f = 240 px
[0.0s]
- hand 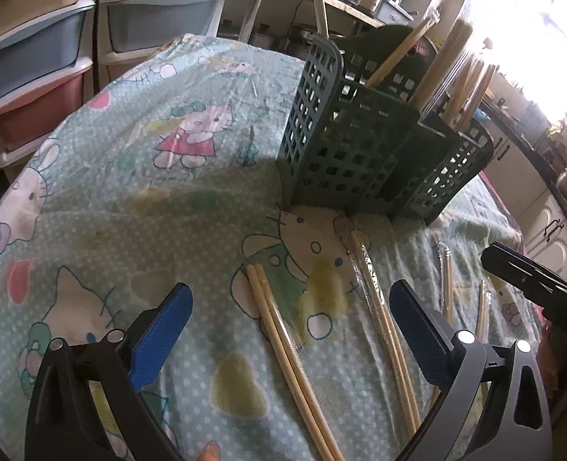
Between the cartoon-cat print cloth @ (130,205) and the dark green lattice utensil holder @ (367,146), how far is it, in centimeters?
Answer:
About 16.3 cm
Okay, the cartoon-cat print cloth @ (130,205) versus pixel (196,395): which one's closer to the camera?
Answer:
Pixel (196,395)
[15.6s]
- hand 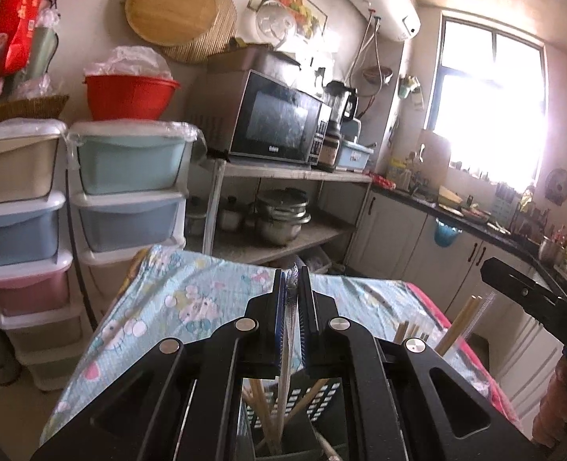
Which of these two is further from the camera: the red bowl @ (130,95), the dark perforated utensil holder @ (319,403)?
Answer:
The red bowl
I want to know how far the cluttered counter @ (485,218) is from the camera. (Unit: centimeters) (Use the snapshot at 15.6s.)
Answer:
About 125.6 cm
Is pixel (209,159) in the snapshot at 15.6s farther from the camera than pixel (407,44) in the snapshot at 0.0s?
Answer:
Yes
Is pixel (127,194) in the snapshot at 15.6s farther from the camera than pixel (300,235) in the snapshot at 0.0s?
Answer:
Yes
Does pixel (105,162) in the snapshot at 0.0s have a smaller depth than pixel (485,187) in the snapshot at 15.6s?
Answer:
Yes
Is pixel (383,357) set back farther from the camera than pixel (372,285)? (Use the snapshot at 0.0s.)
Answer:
No
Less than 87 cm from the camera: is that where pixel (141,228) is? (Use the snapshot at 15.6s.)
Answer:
Yes
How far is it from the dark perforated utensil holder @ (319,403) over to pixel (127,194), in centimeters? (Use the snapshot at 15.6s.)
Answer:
About 58.7 cm
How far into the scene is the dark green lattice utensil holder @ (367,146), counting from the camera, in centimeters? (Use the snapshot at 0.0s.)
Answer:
About 14.6 cm
